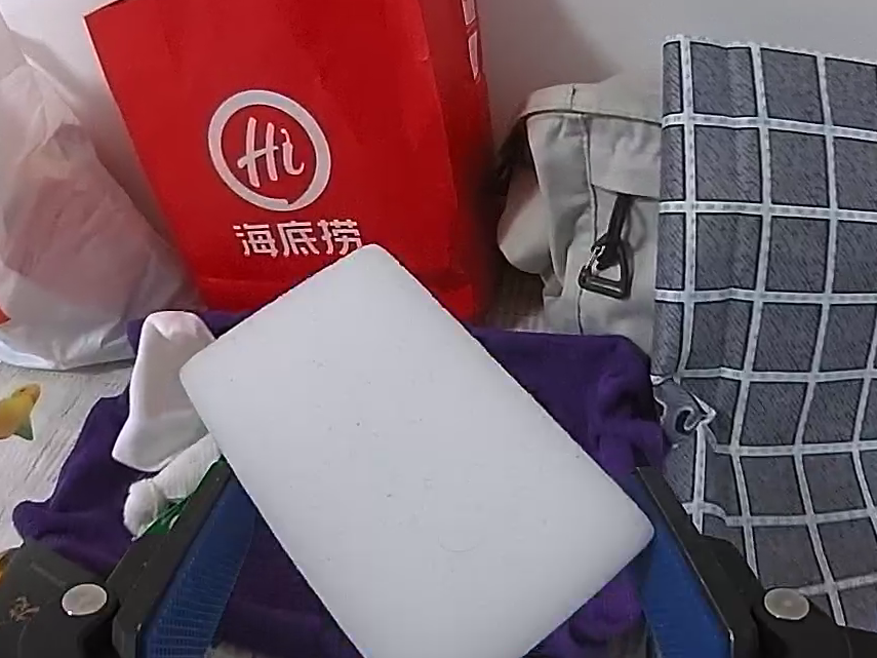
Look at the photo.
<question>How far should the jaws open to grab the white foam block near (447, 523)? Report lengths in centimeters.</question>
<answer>4.8 cm</answer>
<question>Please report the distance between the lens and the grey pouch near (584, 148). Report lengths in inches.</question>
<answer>13.9 in</answer>
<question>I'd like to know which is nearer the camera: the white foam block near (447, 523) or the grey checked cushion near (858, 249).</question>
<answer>The white foam block</answer>
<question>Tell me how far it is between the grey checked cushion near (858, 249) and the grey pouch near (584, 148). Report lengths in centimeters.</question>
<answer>16.6 cm</answer>
